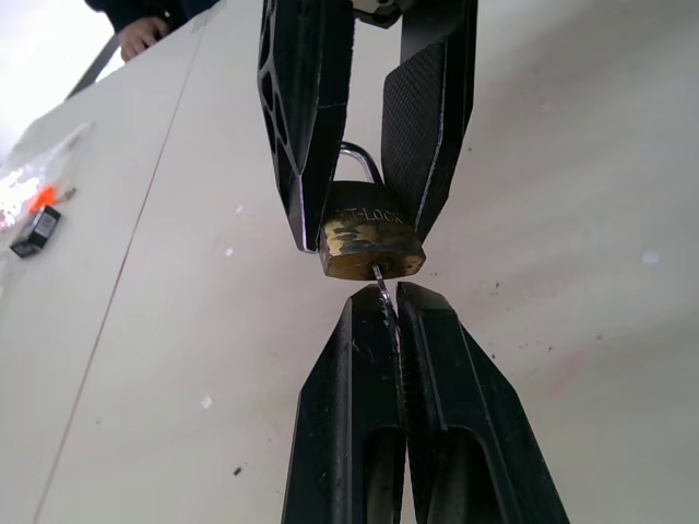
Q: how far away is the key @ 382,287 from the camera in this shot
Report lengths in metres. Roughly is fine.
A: 0.09 metres
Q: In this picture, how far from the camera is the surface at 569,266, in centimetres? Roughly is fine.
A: 15 centimetres
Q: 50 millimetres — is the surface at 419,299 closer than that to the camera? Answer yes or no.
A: no
